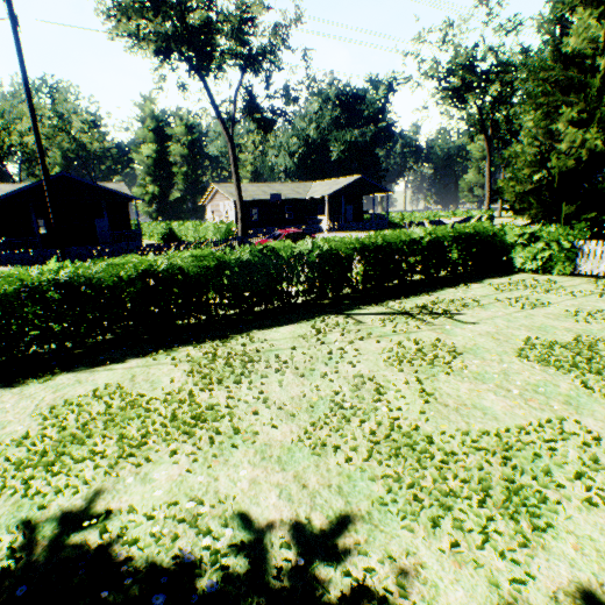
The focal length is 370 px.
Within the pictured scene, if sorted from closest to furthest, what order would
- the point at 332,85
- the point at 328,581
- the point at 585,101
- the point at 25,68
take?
the point at 328,581
the point at 25,68
the point at 585,101
the point at 332,85

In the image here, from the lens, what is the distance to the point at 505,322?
9733 millimetres

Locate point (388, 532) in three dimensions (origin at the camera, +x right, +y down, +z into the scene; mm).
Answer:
(822, 2229, 3573)

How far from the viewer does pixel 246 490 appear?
415 cm

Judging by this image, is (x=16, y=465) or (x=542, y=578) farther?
(x=16, y=465)

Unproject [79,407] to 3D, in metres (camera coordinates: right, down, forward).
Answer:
(-3.78, 1.79, 6.07)

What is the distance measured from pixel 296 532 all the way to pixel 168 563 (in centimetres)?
121

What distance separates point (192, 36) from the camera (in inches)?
941

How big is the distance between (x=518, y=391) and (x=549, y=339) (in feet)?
10.0

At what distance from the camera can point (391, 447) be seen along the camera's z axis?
483cm

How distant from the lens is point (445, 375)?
690cm

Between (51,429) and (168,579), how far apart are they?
349cm

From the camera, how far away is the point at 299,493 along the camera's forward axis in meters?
4.08

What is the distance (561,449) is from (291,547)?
3.62 m

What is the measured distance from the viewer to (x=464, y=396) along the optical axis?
612cm

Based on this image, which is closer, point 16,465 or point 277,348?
point 16,465

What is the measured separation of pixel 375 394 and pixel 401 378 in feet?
3.08

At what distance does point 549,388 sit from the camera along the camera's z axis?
6311mm

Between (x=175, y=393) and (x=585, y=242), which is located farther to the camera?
(x=585, y=242)

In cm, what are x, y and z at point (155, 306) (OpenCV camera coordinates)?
(-379, 11, 938)

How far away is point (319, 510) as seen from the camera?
12.6 feet

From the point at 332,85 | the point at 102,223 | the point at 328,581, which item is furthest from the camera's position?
the point at 332,85

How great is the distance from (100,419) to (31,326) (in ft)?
12.9
